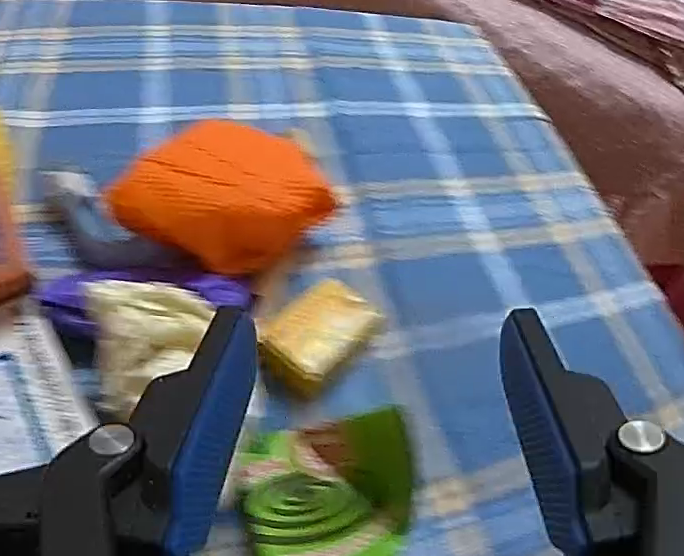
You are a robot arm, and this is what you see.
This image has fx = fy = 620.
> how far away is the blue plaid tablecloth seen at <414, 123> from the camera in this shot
34.4 cm
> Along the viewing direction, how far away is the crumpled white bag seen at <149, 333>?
18.0 cm
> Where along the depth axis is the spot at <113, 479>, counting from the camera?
7.5 cm
